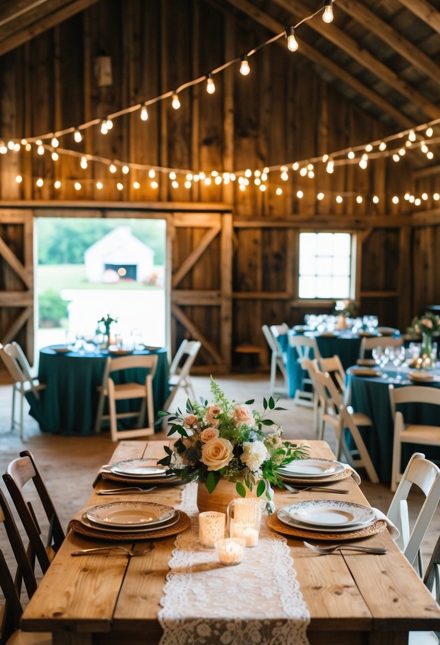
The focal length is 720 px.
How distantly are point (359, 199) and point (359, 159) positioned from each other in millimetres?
697

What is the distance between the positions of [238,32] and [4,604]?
10.5 metres

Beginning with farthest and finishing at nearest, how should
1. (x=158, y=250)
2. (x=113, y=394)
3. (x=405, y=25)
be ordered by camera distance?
1. (x=158, y=250)
2. (x=405, y=25)
3. (x=113, y=394)

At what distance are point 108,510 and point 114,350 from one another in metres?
5.07

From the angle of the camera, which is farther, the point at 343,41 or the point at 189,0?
the point at 189,0

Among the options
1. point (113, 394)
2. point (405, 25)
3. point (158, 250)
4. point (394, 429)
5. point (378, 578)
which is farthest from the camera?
point (158, 250)

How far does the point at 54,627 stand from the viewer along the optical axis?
5.69ft

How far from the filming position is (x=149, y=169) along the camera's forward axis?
1114 cm

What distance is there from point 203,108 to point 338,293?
370cm

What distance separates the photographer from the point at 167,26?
1115 cm

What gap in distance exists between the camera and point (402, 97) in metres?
10.4

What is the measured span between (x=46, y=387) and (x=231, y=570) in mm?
5593

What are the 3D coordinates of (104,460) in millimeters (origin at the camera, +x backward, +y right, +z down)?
(-6333, -1017, 1218)

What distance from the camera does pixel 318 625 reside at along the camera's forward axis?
1743 millimetres

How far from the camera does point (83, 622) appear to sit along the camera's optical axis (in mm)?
1724

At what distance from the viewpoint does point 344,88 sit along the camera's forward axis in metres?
11.3

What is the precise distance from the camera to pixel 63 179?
10988 mm

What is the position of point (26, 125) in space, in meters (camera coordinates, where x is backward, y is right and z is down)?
(-10.96, -2.96, -3.02)

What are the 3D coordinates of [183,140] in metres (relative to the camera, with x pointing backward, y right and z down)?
(-11.25, -0.58, -2.86)

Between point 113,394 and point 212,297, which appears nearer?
point 113,394

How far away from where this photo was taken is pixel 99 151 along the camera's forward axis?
11060 millimetres

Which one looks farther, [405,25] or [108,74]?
[108,74]

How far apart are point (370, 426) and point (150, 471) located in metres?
3.34
